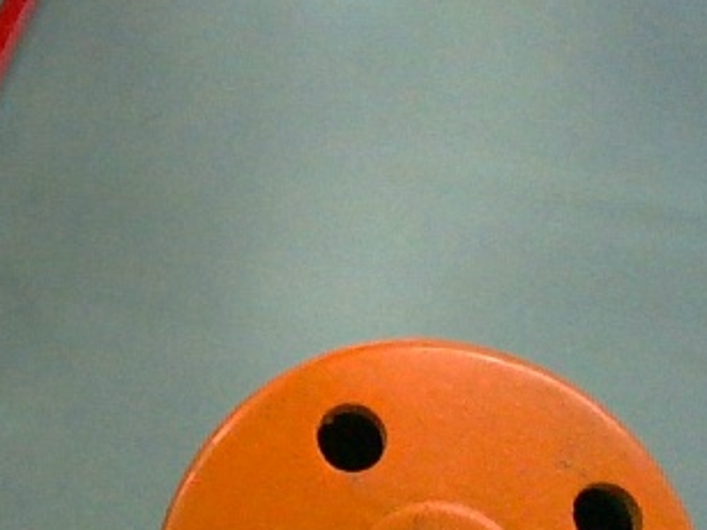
The camera is separated from the spot at pixel [505, 409] by 3.0 inches.
The camera is separated from the spot at pixel [256, 452] by 2.9 inches.
Going straight from the spot at pixel [505, 409] to the spot at pixel [378, 397] covers 0.4 inches.
From the lens, the spot at pixel [447, 480] is about 2.9 inches away.
